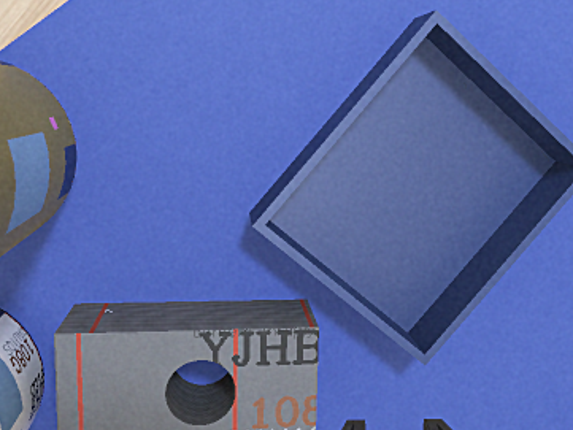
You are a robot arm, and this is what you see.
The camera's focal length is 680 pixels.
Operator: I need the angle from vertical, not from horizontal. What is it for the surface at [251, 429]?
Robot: 90 degrees.
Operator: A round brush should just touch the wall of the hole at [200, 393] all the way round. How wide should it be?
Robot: 0.019 m.
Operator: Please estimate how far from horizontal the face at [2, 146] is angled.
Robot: 90 degrees.
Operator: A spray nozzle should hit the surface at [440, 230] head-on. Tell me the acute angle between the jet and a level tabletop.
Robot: 90 degrees.
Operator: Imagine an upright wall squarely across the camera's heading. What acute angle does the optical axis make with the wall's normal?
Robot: 78 degrees.
